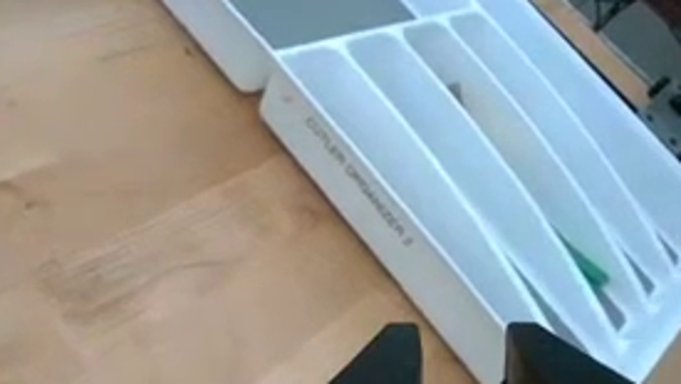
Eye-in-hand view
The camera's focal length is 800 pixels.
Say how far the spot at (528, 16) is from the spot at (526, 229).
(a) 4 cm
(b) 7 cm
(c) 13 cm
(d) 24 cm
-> d
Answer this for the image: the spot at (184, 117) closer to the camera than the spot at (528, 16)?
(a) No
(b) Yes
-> b
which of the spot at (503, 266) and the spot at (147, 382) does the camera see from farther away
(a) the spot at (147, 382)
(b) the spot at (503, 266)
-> b
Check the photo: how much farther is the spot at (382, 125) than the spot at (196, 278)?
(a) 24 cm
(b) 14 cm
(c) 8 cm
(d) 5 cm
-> c
